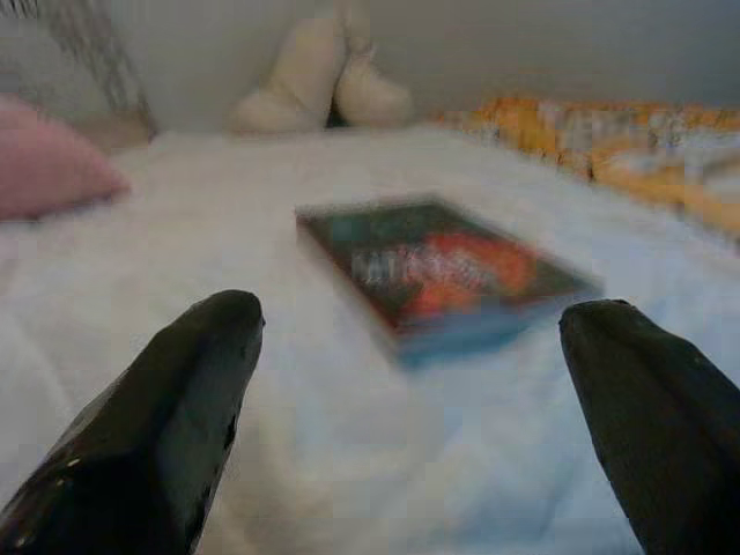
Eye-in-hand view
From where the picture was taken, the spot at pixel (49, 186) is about 17.9 inches away.
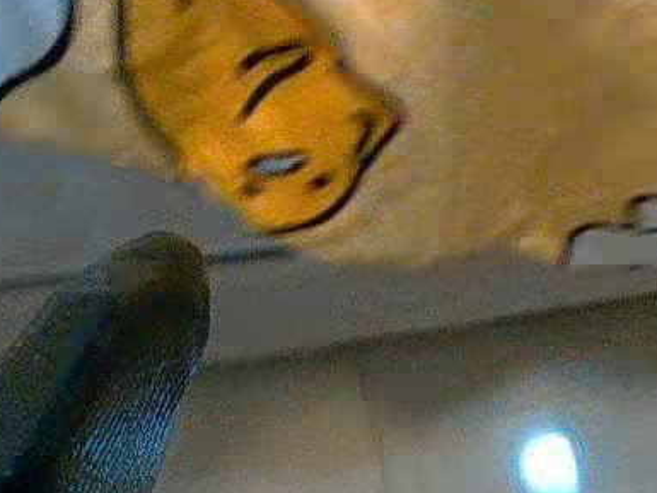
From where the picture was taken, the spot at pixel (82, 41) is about 11.6 inches away.
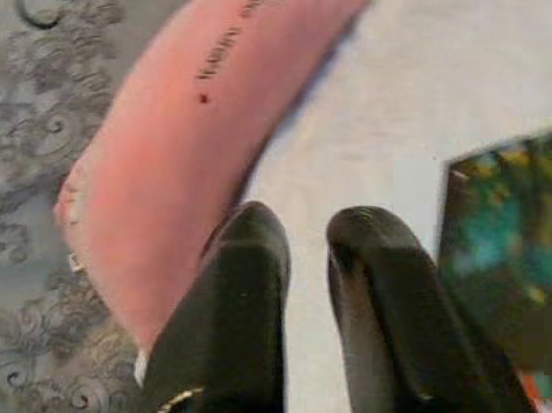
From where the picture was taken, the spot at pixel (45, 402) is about 26.6 inches away.
